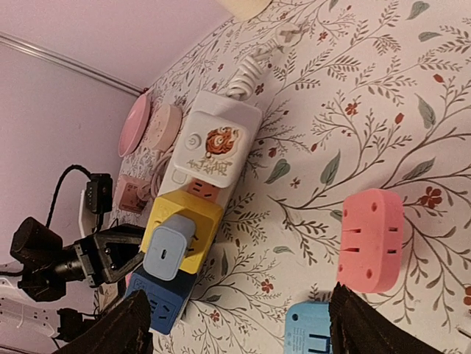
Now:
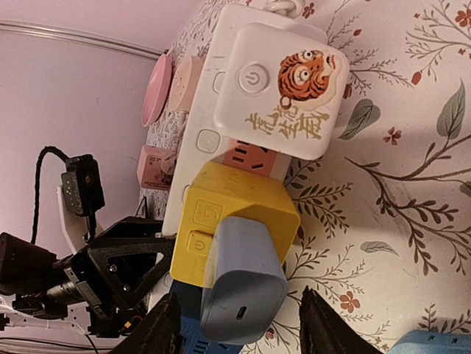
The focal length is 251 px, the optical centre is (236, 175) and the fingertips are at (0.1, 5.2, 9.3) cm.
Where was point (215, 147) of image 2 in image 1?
[183, 180]
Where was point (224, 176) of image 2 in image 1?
[181, 196]
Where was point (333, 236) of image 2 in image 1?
[257, 244]
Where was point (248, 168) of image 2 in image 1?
[202, 196]
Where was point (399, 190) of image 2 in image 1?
[295, 215]
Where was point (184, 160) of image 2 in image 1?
[164, 187]
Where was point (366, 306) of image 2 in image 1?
[277, 287]
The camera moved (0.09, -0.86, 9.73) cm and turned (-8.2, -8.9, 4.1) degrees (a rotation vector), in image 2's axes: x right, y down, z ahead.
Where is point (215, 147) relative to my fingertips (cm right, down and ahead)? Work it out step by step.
Match in image 1: (183, 180)
Lens distortion: too large to triangulate
Depth by eye ≈ 15.7 cm
Right of the camera = (x - centre x) × depth / focal length = (215 - 236) × 15.7 / 251 = -1.3 cm
Down from the camera = (y - centre y) × depth / focal length = (147 - 175) × 15.7 / 251 = -1.8 cm
Offset = (right, down, depth) - fingertips = (-1.3, -1.8, 15.7) - (0.1, 5.2, 9.3) = (-1.4, -7.0, 6.4) cm
Would closing now pinch that exact spot? no
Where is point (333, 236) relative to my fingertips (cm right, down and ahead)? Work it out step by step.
Match in image 1: (257, 244)
Lens distortion: too large to triangulate
Depth by eye ≈ 15.1 cm
Right of the camera ≈ 6.2 cm
Down from the camera ≈ 3.9 cm
Offset = (right, down, depth) - fingertips = (6.2, 3.9, 15.1) - (0.1, 5.2, 9.3) = (6.1, -1.3, 5.8) cm
Would closing now pinch that exact spot? no
